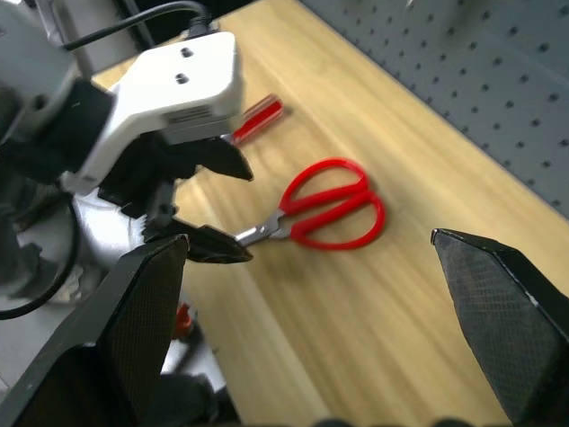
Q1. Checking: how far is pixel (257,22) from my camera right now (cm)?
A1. Around 47.2 centimetres.

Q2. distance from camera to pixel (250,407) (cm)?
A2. 24.2 centimetres.

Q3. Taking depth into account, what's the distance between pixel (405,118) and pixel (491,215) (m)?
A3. I get 0.123 metres.

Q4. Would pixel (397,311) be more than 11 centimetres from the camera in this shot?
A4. yes

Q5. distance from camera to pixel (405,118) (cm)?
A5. About 34.8 centimetres.

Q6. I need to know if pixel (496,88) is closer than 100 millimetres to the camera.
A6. no

